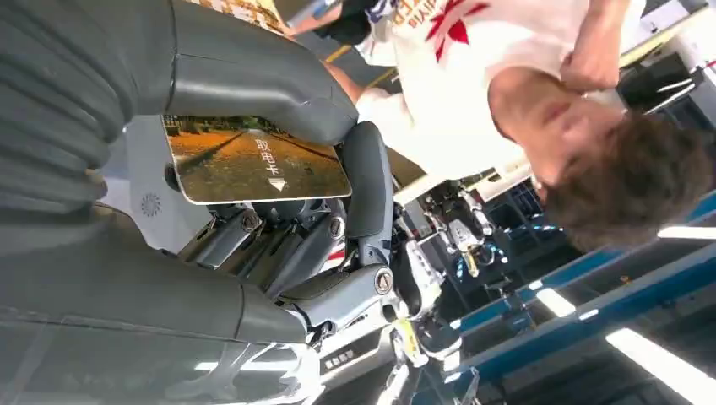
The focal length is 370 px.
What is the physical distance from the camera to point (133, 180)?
53.59 inches

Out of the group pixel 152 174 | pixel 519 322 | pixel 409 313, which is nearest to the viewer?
pixel 152 174

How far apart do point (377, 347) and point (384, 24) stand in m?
4.842

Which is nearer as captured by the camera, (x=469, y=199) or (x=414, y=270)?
(x=414, y=270)

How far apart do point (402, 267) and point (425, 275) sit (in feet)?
0.499

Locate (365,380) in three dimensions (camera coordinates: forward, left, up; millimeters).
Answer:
(4966, -92, -2387)

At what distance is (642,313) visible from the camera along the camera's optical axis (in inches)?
139.72

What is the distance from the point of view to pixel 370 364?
502.2 cm

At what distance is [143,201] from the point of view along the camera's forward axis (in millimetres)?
1341

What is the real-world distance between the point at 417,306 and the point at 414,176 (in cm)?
99.7

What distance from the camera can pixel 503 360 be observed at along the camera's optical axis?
3.691 m

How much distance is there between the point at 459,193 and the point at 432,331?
8.429 feet

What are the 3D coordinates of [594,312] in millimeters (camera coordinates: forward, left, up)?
(3562, -2325, -1057)

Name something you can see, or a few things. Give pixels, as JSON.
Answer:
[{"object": "card", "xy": [252, 160]}]

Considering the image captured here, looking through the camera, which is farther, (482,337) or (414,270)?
(482,337)

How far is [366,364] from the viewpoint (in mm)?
5017

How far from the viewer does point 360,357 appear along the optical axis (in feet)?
16.440

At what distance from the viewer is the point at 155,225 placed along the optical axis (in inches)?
52.13
